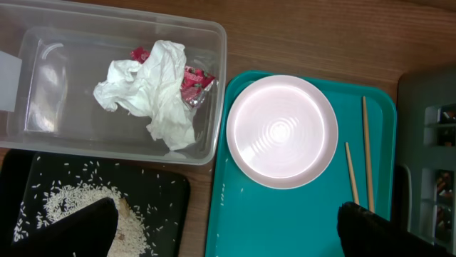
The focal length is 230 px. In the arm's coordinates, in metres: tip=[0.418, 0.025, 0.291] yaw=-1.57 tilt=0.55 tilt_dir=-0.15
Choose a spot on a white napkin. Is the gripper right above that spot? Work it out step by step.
White napkin: at (141, 86)
Spot straight below the gripper: (211, 163)
Error right in the picture: about -0.107 m
Error up in the picture: about 0.118 m
Picture right, in the arm's axes = (cos(yaw), sin(yaw)) = (cos(-1.57), sin(-1.57)) = (0.001, -1.000)
Picture up, in the arm's axes = (-sin(yaw), cos(yaw)) = (1.000, 0.001)
Move = error right * picture right + error up * picture up = -0.107 * (0.001, -1.000) + 0.118 * (1.000, 0.001) = (0.118, 0.107) m
Goal = tip + move = (0.418, 0.025) + (0.118, 0.107) = (0.536, 0.132) m
Distance to move = sqrt(0.118^2 + 0.107^2) = 0.159 m
Lined up (within 0.02 m)? 0.159 >= 0.02, so no
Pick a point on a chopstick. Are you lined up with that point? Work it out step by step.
Chopstick: at (347, 148)
Spot straight below the gripper: (211, 163)
Error right in the picture: about 0.237 m
Error up in the picture: about 0.027 m
Picture right, in the arm's axes = (cos(yaw), sin(yaw)) = (cos(-1.57), sin(-1.57)) = (0.001, -1.000)
Picture up, in the arm's axes = (-sin(yaw), cos(yaw)) = (1.000, 0.001)
Move = error right * picture right + error up * picture up = 0.237 * (0.001, -1.000) + 0.027 * (1.000, 0.001) = (0.027, -0.237) m
Goal = tip + move = (0.418, 0.025) + (0.027, -0.237) = (0.445, -0.212) m
Distance to move = sqrt(0.027^2 + (-0.237)^2) = 0.239 m
Lined up (within 0.02 m)? 0.239 >= 0.02, so no
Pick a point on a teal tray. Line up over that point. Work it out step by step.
Teal tray: at (269, 222)
Spot straight below the gripper: (211, 163)
Error right in the picture: about 0.098 m
Error up in the picture: about -0.097 m
Picture right, in the arm's axes = (cos(yaw), sin(yaw)) = (cos(-1.57), sin(-1.57)) = (0.001, -1.000)
Picture up, in the arm's axes = (-sin(yaw), cos(yaw)) = (1.000, 0.001)
Move = error right * picture right + error up * picture up = 0.098 * (0.001, -1.000) + (-0.097) * (1.000, 0.001) = (-0.097, -0.098) m
Goal = tip + move = (0.418, 0.025) + (-0.097, -0.098) = (0.321, -0.073) m
Distance to move = sqrt((-0.097)^2 + (-0.098)^2) = 0.138 m
Lined up before moving (within 0.02 m)? 0.138 >= 0.02, so no
